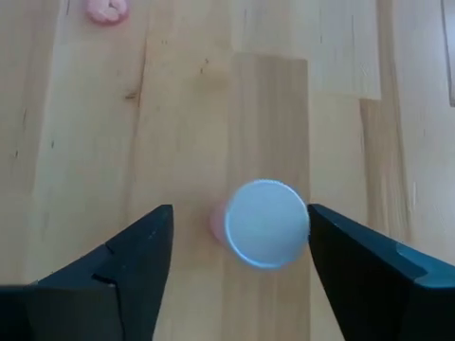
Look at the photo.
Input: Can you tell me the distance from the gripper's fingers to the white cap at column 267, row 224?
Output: 0.3 in
